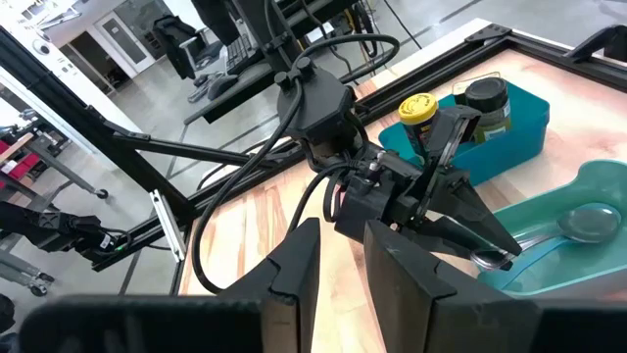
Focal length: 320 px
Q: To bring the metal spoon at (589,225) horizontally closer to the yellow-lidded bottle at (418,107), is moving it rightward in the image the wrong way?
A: yes
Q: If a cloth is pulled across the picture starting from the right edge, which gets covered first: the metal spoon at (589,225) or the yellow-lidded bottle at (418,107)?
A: the metal spoon
